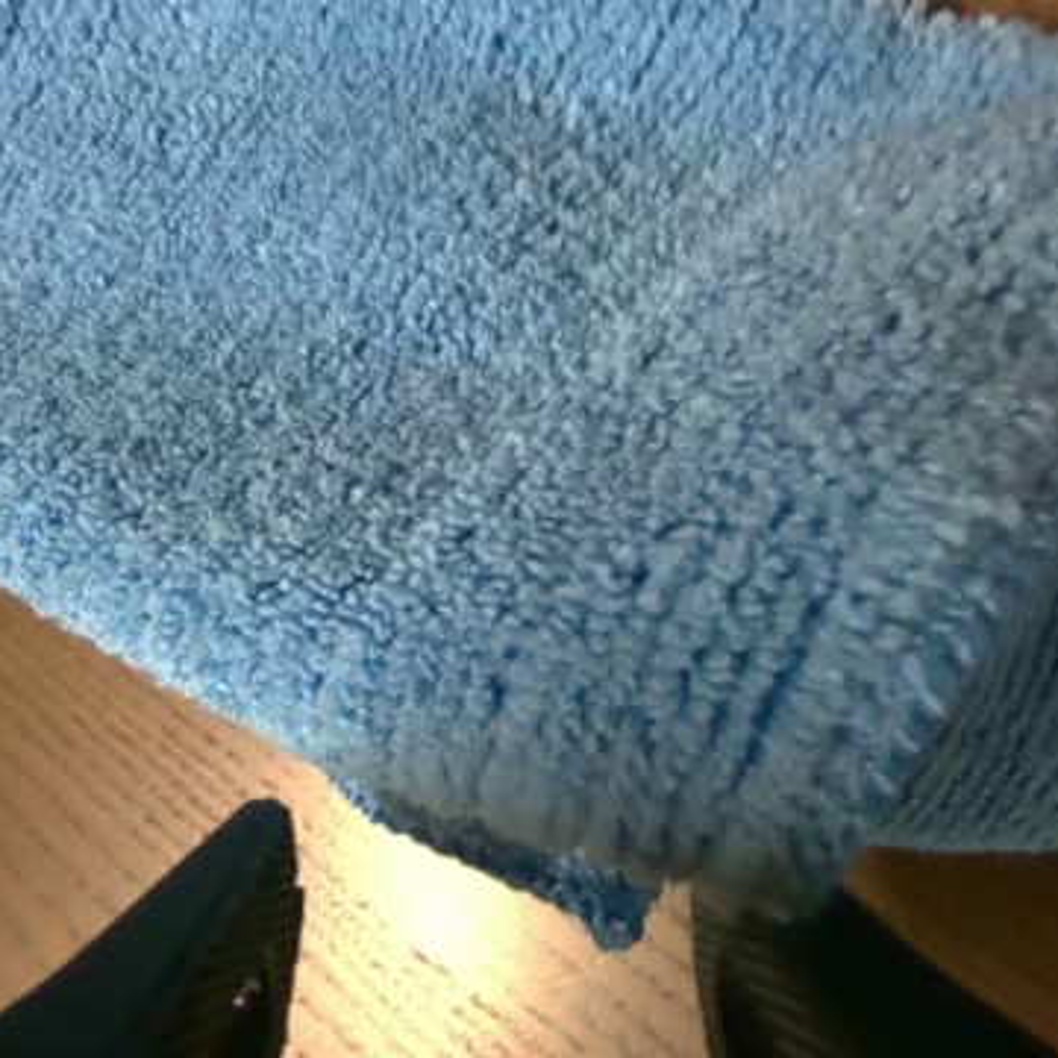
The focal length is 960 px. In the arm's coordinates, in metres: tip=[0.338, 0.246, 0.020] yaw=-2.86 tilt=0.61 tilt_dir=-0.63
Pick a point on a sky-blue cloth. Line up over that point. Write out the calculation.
Sky-blue cloth: pixel (201, 342)
Spot straight below the gripper: (581, 800)
Offset right in the image ≈ -0.032 m
Offset up in the image ≈ 0.055 m
Image right, in the arm's axes = (cos(yaw), sin(yaw)) = (cos(-2.86), sin(-2.86)) = (-0.961, -0.278)
Image up, in the arm's axes = (-sin(yaw), cos(yaw)) = (0.278, -0.961)
Move = offset right × image right + offset up × image up = -0.032 × (-0.961, -0.278) + 0.055 × (0.278, -0.961) = (0.046, -0.044) m
Goal = tip + move = (0.338, 0.246) + (0.046, -0.044) = (0.384, 0.202) m
Distance to move = √(0.046² + (-0.044)²) = 0.064 m
Lined up to begin with (within 0.02 m)? 0.064 ≥ 0.02, so no
